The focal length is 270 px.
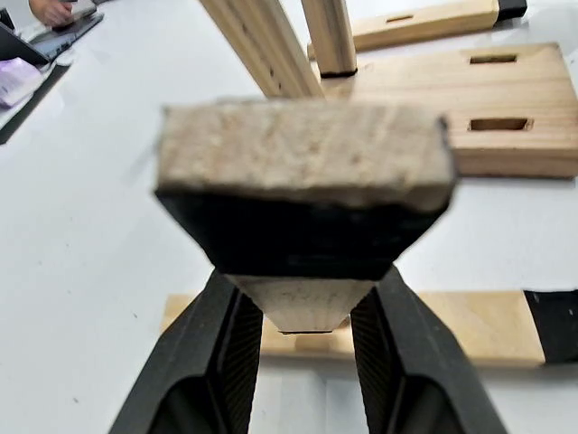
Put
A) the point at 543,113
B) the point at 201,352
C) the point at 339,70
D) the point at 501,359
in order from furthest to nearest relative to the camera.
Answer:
the point at 339,70 → the point at 543,113 → the point at 501,359 → the point at 201,352

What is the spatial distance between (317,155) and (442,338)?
0.05m

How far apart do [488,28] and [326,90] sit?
0.20 m

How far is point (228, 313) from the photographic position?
0.206 ft

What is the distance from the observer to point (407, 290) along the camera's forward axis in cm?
6.8

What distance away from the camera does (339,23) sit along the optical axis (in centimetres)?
24.6

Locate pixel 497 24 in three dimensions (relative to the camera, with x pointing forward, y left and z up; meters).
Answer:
(0.303, -0.225, 0.236)

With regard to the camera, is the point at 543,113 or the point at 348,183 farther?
the point at 543,113

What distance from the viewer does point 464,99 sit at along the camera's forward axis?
22.3 centimetres

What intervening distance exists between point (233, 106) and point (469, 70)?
0.29 m

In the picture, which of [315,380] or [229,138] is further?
[315,380]

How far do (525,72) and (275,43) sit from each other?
20.6cm

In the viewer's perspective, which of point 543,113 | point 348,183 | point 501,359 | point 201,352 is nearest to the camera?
point 348,183

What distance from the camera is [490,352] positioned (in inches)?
5.29

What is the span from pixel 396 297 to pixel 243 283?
37mm

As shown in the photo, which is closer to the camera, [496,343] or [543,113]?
[496,343]

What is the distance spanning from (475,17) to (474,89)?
0.447 ft

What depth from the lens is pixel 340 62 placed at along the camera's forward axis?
0.887 feet

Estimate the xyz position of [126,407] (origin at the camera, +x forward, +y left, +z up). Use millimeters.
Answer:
(53, 33, -33)

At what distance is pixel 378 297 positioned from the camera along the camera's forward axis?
0.07 metres

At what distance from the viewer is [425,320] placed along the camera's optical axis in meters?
0.06

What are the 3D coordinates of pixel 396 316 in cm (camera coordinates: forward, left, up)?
(6.2, -2.2, -1.8)

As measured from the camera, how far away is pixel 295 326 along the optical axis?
0.308ft
